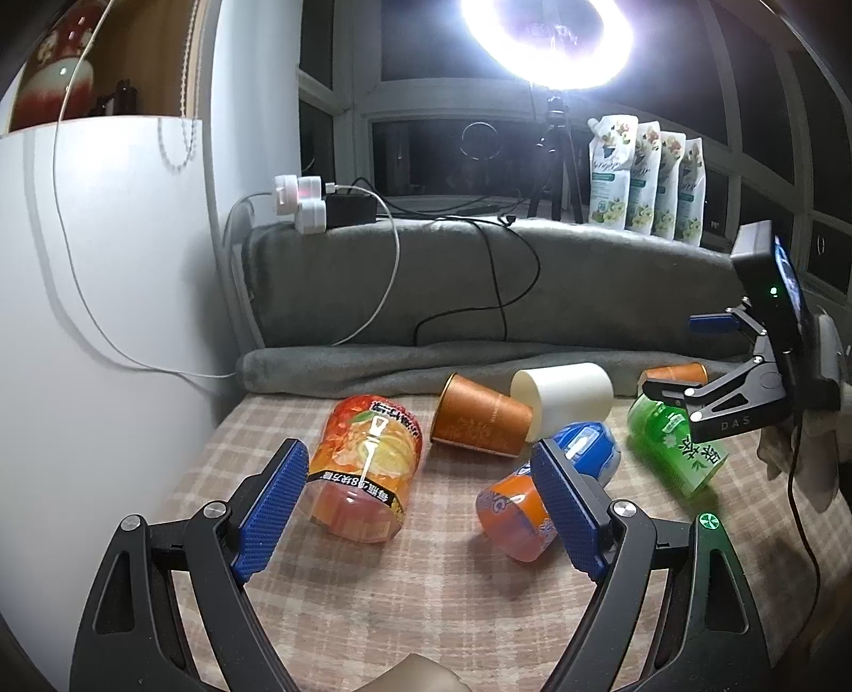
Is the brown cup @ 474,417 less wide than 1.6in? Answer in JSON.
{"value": false}
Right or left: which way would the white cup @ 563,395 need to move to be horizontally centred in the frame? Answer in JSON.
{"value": "left"}
